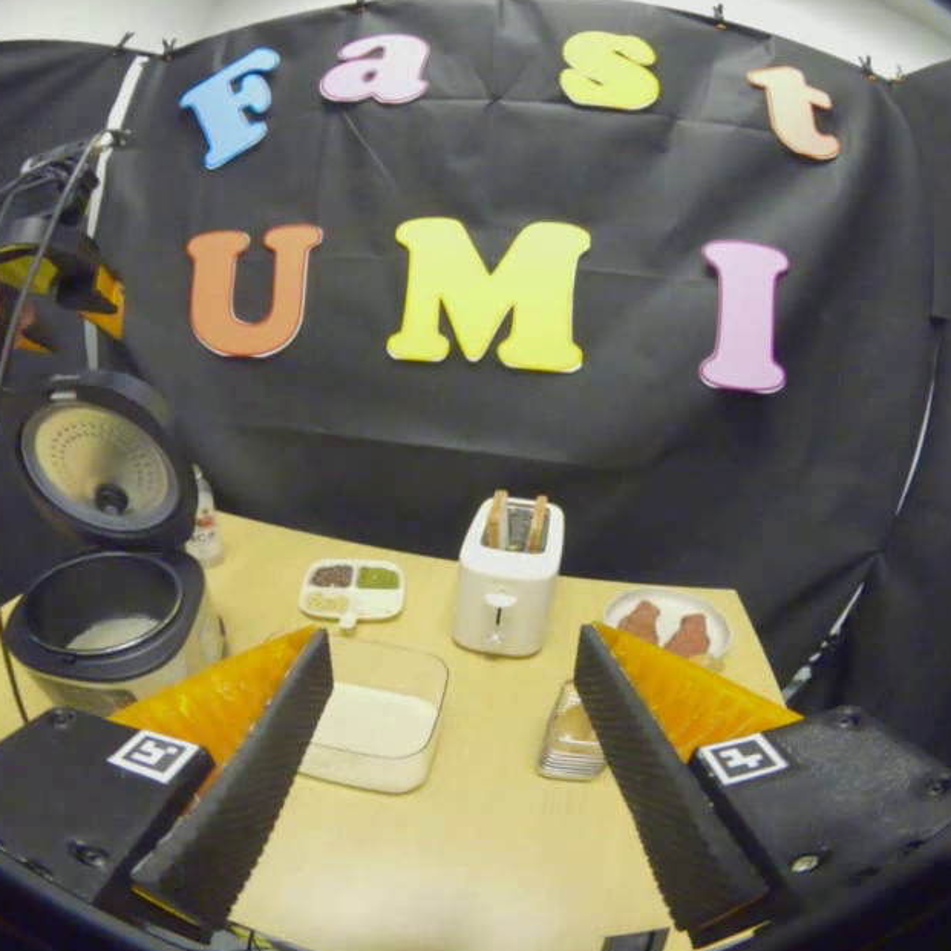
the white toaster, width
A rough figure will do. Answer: About 12 cm, judging by the image.
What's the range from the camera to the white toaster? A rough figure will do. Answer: Roughly 56 cm.
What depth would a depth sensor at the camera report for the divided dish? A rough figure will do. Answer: Depth: 73 cm.
